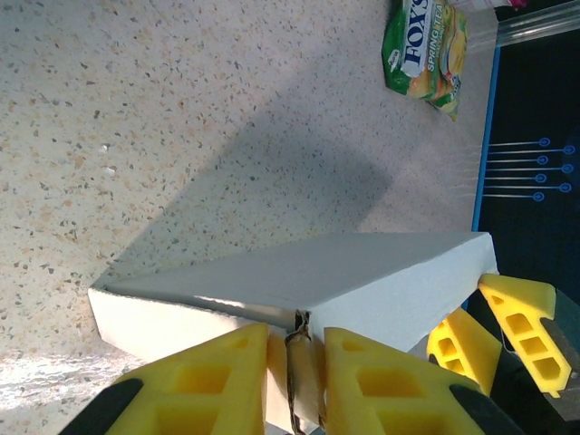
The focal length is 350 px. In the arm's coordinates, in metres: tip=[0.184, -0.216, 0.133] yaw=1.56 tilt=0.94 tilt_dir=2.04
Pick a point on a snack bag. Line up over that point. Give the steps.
Snack bag: pixel (426, 36)
Spot straight below the gripper: (170, 298)
Error right in the image ≈ 0.329 m
Error up in the image ≈ 0.204 m
Image right, in the arm's axes = (cos(yaw), sin(yaw)) = (cos(1.56), sin(1.56)) = (0.011, 1.000)
Image up, in the arm's axes = (-sin(yaw), cos(yaw)) = (-1.000, 0.011)
Move = error right × image right + error up × image up = 0.329 × (0.011, 1.000) + 0.204 × (-1.000, 0.011) = (-0.200, 0.331) m
Goal = tip + move = (0.184, -0.216) + (-0.200, 0.331) = (-0.016, 0.115) m
Distance to move = √((-0.200)² + 0.331²) = 0.387 m
Lined up before the move (within 0.02 m)? 0.387 ≥ 0.02, so no
